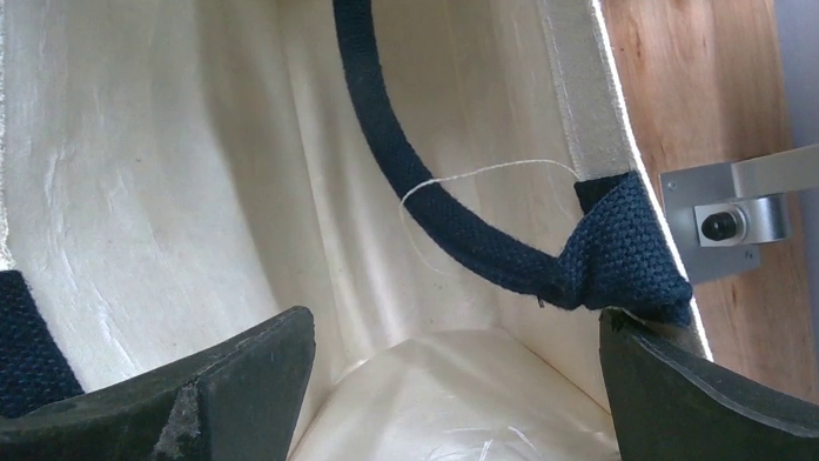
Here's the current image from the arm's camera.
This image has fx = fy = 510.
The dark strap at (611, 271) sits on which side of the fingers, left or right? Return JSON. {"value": "right"}
